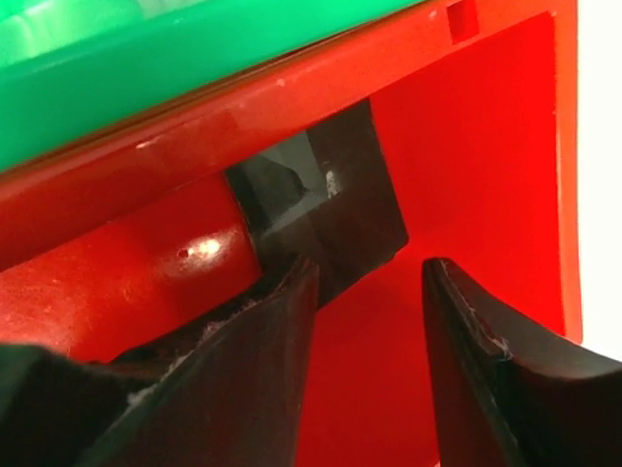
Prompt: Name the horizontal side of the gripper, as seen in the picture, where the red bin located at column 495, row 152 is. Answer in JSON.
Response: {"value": "right"}

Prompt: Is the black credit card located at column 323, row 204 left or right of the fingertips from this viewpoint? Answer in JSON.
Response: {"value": "left"}

